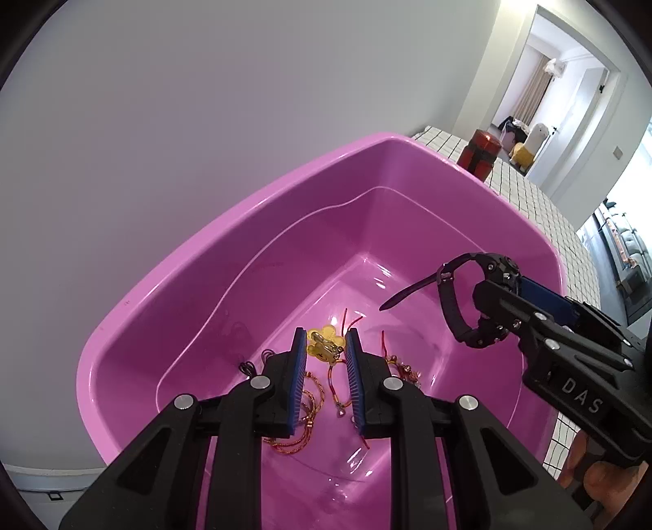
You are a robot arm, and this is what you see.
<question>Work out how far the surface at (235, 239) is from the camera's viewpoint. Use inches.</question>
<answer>The surface at (235, 239) sits about 5.4 inches away.</answer>
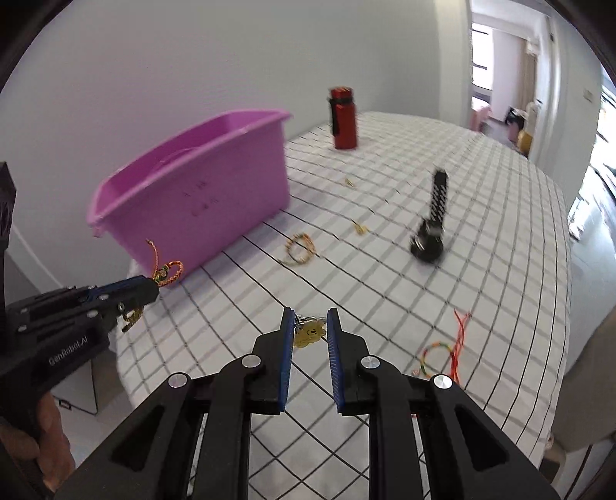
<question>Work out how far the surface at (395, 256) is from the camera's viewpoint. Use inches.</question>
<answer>The surface at (395, 256) sits about 13.5 inches away.</answer>
